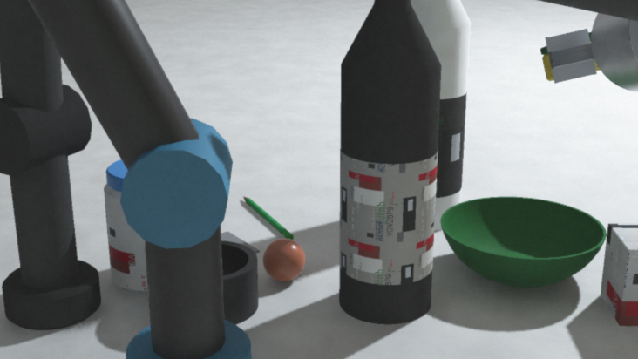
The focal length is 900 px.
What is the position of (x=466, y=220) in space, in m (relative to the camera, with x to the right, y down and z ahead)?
(0.159, 0.045, 0.968)

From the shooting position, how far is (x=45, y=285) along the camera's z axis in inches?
32.07

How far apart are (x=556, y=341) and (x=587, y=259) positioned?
0.103 metres

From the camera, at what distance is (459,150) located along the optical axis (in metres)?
1.015

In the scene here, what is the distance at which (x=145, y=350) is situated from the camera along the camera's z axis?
2.336ft

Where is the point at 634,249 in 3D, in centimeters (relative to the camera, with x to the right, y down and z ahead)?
(27.9, 6.2, 79.4)

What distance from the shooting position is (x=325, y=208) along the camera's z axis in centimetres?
109.5

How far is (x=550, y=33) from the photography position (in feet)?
7.194

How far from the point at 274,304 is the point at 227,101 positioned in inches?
30.42

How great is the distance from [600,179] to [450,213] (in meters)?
0.340

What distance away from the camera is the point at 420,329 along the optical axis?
814 millimetres

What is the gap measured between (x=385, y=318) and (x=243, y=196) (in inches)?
13.93

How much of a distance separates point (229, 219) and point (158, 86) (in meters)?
0.443

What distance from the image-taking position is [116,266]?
0.879m

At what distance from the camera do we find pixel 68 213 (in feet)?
2.661

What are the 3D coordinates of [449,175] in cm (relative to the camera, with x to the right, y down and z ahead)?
(14.7, -0.4, 101.4)

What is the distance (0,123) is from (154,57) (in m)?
0.193

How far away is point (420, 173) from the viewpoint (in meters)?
0.782
